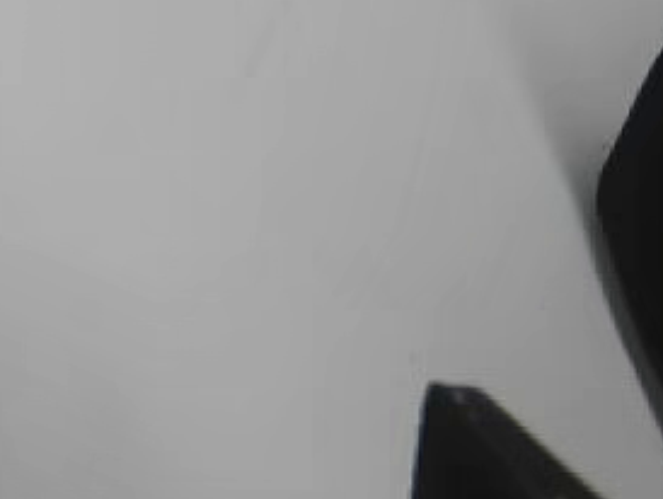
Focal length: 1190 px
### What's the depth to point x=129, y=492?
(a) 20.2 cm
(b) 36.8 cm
(b)

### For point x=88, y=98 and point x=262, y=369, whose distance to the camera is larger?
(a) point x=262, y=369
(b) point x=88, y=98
(b)

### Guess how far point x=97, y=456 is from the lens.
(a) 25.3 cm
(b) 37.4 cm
(b)

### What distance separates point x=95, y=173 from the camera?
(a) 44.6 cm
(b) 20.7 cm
(a)

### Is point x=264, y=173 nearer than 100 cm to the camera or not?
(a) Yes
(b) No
(a)

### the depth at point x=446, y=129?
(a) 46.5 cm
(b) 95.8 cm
(a)

